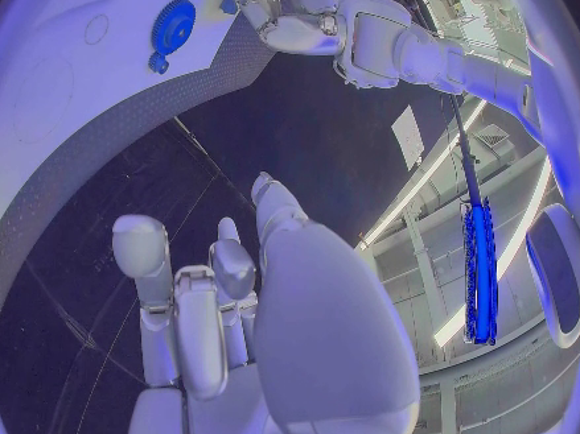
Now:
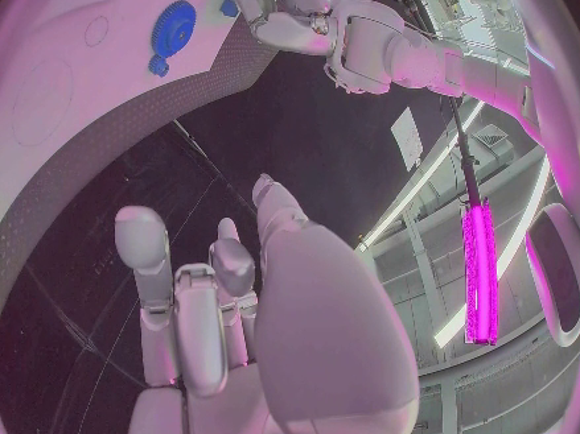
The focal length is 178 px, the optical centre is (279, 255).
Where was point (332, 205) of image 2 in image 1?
[332, 203]
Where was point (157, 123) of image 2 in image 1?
[157, 120]
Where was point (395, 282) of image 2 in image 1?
[396, 281]
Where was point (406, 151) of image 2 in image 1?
[407, 149]
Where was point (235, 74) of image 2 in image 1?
[236, 71]
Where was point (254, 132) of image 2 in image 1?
[254, 130]
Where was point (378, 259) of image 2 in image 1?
[378, 257]
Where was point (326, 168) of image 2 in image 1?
[327, 166]
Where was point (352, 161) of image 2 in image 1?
[352, 159]
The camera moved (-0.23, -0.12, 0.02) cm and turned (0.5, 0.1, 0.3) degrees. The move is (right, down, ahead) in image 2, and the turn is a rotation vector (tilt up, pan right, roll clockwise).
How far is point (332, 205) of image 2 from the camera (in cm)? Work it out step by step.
Same point in image 1: (332, 203)
Lens distortion: too large to triangulate
Estimated depth ≈ 109.6 cm
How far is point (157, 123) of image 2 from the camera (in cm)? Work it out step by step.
Same point in image 1: (157, 120)
Lens distortion: too large to triangulate
Estimated depth ≈ 24.9 cm
